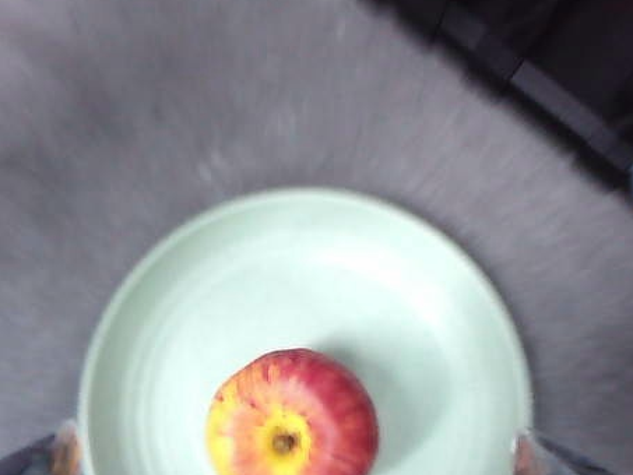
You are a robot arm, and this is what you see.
How far the fingers are from the apple at [294, 432]? A rough figure will do.
0.10 m

